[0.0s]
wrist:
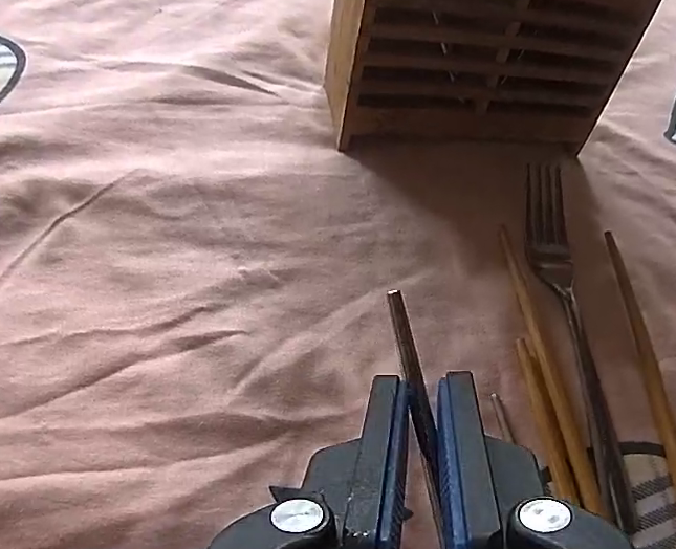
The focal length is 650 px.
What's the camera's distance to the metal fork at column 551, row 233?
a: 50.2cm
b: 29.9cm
b
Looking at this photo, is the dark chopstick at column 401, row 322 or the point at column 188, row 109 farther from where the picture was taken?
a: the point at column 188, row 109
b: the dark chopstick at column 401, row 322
a
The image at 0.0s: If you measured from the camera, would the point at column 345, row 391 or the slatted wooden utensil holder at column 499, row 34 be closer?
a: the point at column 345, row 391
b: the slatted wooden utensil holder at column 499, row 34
a
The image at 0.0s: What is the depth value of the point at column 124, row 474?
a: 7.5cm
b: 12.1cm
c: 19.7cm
c
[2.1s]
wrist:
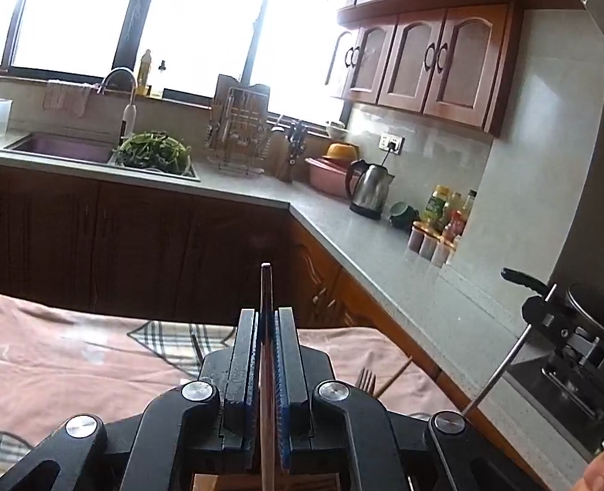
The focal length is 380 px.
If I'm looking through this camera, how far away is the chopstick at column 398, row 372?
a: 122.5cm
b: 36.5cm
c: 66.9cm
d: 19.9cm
c
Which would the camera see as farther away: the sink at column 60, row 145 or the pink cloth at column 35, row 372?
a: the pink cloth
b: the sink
b
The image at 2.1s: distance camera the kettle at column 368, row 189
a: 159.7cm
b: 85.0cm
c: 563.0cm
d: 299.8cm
a
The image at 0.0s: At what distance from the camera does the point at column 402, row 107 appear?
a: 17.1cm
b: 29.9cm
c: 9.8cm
b
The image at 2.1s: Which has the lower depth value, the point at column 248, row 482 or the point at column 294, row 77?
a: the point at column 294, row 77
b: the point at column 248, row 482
b
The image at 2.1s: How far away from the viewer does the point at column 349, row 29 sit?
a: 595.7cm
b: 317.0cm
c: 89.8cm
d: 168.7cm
d
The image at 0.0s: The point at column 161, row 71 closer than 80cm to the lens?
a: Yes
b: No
a
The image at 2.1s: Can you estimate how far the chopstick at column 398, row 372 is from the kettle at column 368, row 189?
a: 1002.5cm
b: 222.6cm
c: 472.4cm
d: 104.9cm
d
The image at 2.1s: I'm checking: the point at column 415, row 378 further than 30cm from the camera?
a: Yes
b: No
a
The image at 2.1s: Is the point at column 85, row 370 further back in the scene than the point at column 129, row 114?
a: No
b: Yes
a
